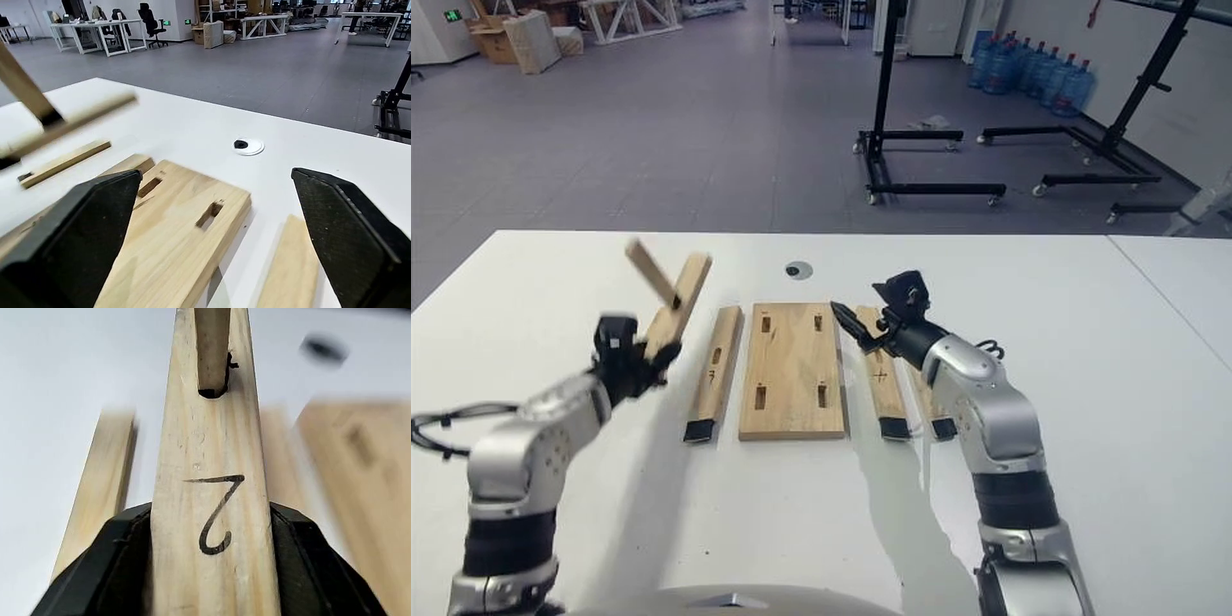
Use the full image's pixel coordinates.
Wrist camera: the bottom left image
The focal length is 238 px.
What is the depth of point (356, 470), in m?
0.20
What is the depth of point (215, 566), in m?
0.07
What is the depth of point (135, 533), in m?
0.07
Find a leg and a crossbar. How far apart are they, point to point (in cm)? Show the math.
Leg: at (209, 519), depth ~ 7.8 cm
Crossbar: at (210, 331), depth ~ 7.9 cm
Offset across the image ~ 6.2 cm
Depth offset = 7.9 - 7.8 = 0.1 cm
Distance = sqrt(offset across the image**2 + depth offset**2) = sqrt(6.2**2 + 0.1**2) = 6.2 cm
